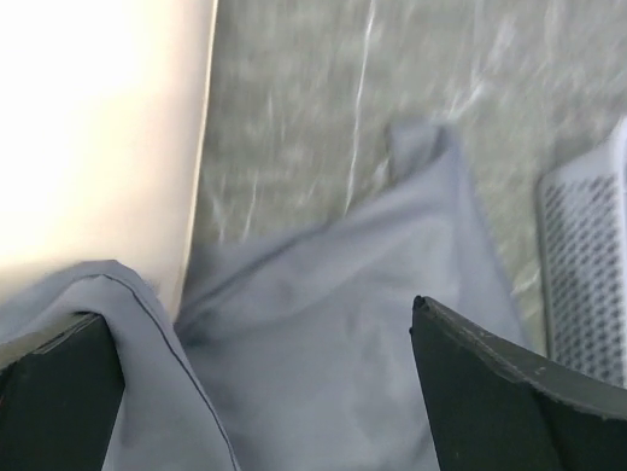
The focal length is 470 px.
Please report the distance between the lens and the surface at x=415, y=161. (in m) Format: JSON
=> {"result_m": 0.406}
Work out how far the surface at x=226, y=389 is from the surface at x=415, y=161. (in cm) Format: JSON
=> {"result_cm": 24.0}
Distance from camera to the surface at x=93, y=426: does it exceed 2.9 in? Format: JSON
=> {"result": true}
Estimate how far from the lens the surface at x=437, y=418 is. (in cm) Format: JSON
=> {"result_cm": 12.3}
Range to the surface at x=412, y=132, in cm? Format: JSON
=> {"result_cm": 40.7}
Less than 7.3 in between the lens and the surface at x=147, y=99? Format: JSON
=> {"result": false}
